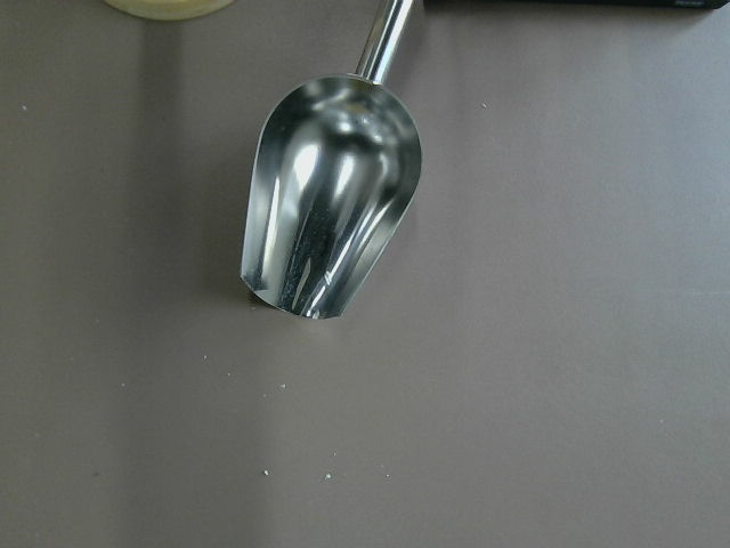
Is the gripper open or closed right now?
Can't tell, no gripper fingers are visible in this shot.

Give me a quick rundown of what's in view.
A shiny metal scoop lies on a plain grey-brown surface, with its handle running out of the top of the frame. A pale yellowish rounded object is cut off at the top left, and the edge of something black shows at the top right. A few tiny light specks are scattered on the surface.

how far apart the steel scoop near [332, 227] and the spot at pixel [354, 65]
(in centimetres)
11.5

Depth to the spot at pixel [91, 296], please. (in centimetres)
33.7

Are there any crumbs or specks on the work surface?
Yes, there are a few small pale specks scattered on it.

